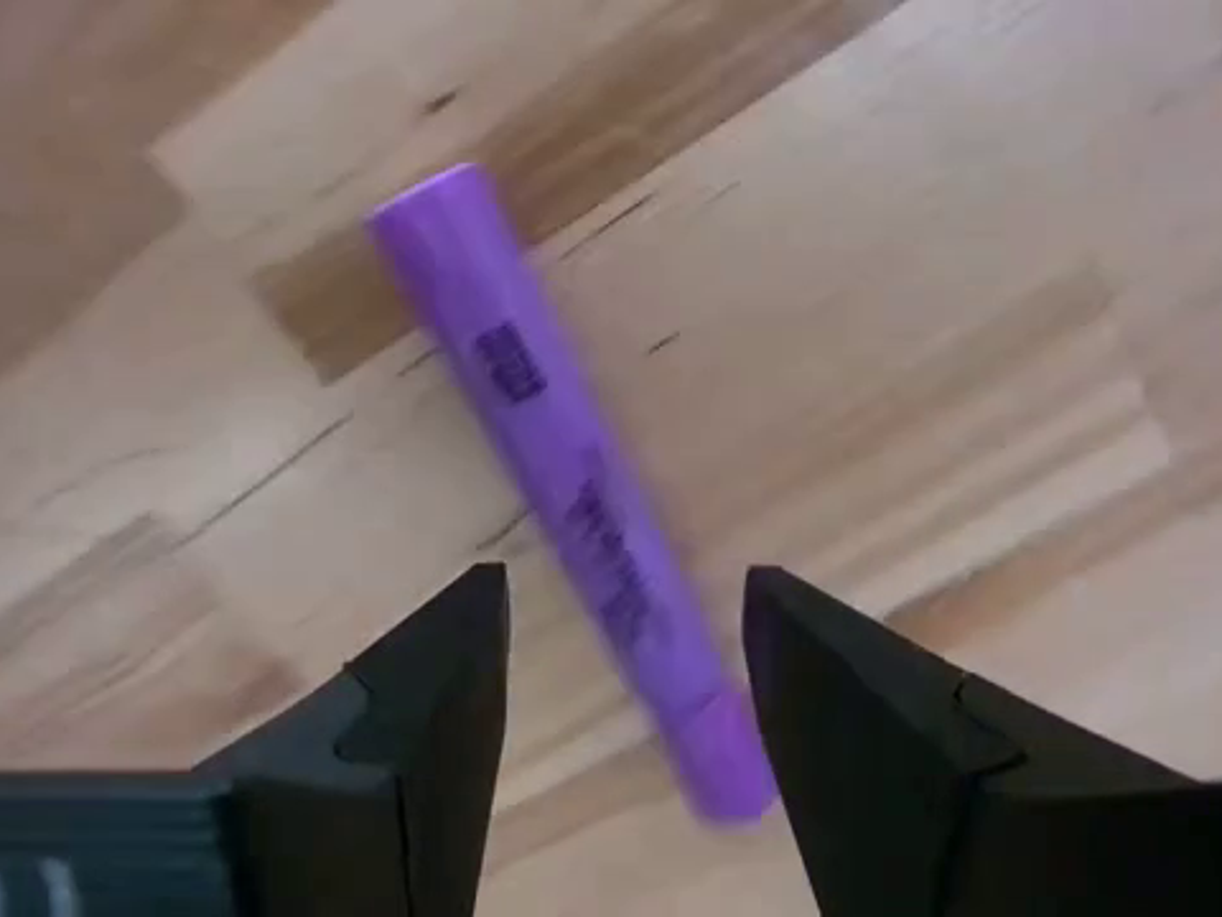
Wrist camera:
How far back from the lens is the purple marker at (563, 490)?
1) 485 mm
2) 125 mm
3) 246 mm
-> 2
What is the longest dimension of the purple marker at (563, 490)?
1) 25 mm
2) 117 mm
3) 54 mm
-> 2
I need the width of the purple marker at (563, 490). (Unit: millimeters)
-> 17 mm
